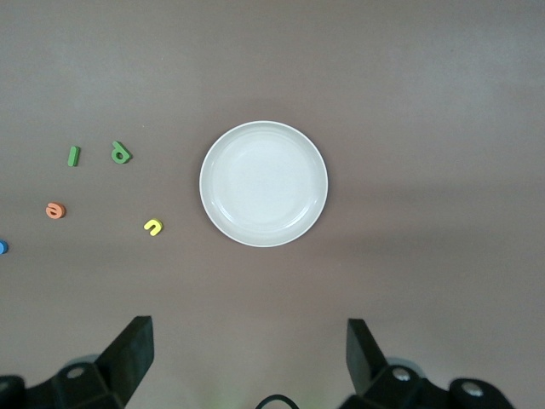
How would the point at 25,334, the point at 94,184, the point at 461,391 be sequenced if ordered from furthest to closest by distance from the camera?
the point at 25,334 → the point at 94,184 → the point at 461,391

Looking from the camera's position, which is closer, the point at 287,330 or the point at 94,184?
the point at 94,184

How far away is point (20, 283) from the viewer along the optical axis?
568mm

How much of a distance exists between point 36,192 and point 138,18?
12.56 inches

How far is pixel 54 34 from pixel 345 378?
75.5cm

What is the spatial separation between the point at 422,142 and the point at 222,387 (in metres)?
0.573

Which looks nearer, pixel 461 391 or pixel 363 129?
pixel 461 391

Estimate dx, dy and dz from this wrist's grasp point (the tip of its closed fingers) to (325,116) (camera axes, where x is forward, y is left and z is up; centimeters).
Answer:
(34.5, -9.0, 19.8)

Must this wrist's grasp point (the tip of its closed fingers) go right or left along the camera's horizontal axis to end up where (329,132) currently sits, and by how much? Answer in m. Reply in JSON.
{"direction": "right", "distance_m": 0.097}

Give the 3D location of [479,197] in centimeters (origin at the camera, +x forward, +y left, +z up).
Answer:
(54.6, -34.1, 1.4)

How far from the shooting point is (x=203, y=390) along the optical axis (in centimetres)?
63.4

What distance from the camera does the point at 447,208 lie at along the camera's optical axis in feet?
1.801

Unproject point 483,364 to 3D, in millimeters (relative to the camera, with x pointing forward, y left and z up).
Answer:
(625, -399, -303)

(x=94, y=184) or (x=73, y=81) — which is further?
(x=94, y=184)

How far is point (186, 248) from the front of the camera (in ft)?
1.833

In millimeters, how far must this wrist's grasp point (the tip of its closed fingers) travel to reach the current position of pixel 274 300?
436

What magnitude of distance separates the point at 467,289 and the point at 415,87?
36.6cm

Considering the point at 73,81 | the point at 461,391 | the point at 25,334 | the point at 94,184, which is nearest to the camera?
the point at 461,391

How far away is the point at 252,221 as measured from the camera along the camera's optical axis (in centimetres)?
54.3

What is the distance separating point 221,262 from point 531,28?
0.597m

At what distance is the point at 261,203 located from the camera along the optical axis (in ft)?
1.763

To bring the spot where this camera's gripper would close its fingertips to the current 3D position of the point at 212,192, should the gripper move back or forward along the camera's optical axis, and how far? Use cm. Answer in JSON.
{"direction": "forward", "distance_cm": 36.0}

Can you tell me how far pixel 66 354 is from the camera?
60.6 cm

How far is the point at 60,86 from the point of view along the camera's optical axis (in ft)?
1.610

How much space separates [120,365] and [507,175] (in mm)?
617

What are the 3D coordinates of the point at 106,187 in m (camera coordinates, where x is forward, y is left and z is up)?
(0.529, 0.271, 0.029)

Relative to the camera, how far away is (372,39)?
0.483 metres
